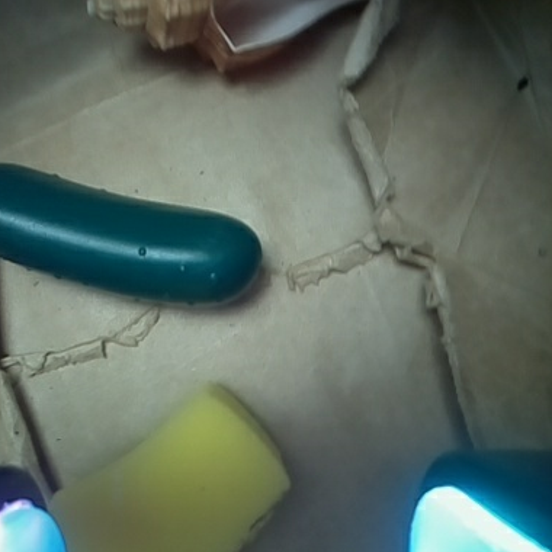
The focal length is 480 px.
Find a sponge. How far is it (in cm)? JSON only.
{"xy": [154, 526], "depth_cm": 9.6}
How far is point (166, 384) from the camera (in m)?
0.12
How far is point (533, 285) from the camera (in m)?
0.12
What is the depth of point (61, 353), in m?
0.12
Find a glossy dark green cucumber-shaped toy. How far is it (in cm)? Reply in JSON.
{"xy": [144, 250], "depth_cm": 10.2}
